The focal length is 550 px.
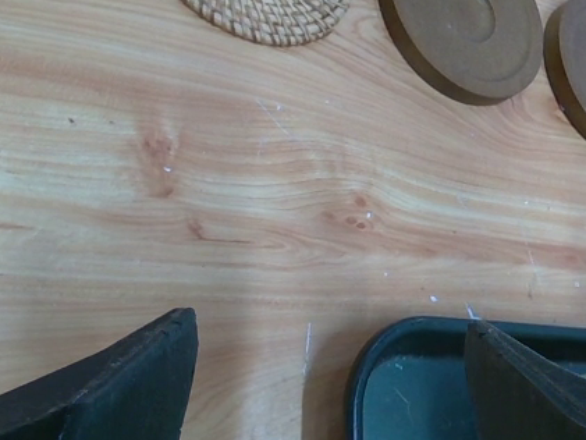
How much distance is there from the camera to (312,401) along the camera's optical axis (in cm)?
21.8

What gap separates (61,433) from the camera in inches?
3.04

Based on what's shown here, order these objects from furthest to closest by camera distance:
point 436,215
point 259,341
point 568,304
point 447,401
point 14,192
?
1. point 568,304
2. point 436,215
3. point 447,401
4. point 259,341
5. point 14,192

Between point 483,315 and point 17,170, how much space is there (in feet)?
0.700

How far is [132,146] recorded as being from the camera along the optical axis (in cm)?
21.7

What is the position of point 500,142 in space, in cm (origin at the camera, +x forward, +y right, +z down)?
(30.0, 11.6, -4.3)

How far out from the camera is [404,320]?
0.217m

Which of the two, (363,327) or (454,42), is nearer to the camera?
(363,327)

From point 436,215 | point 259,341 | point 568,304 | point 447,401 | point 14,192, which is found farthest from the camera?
point 568,304

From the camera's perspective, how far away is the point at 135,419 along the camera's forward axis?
0.105 metres

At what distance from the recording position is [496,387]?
0.114 meters

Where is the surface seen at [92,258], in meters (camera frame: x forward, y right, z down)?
(0.200, -0.072, 0.014)

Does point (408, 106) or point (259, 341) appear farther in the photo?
point (408, 106)

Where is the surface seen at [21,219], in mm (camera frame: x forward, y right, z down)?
(195, -94, 0)

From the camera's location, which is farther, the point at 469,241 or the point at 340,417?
the point at 469,241

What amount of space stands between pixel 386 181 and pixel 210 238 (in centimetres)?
9.2

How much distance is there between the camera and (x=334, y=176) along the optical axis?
0.250 metres

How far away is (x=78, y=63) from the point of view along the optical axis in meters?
0.217

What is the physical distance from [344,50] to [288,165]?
70 mm

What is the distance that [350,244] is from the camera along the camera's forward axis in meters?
0.245

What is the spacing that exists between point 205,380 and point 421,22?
20.6 cm

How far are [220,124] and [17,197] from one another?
8.2 cm

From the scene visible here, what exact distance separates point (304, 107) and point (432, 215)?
8.1 centimetres
